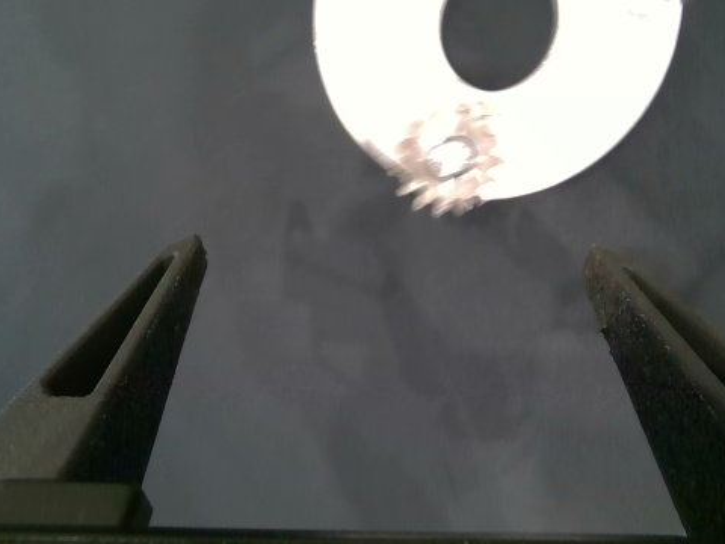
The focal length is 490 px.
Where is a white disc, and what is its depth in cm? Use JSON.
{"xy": [553, 121], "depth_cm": 20.7}
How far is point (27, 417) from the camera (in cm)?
7.2
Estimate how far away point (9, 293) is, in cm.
25.0
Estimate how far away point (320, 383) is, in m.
0.254
